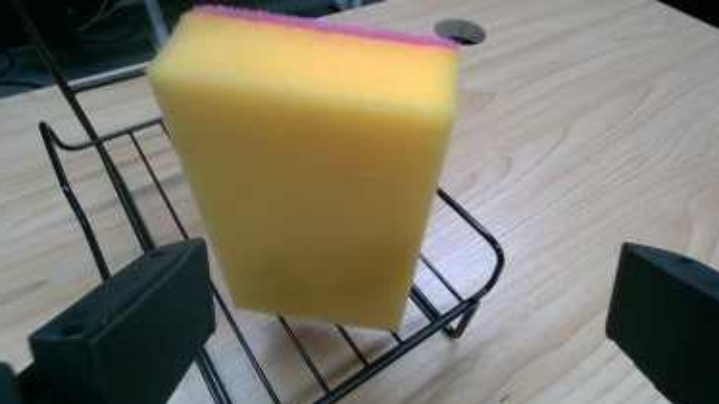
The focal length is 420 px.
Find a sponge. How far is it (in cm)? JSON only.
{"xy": [306, 102], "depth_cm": 9.2}
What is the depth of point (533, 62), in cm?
37.2
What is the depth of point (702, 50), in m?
0.41
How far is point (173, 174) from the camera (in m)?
0.27
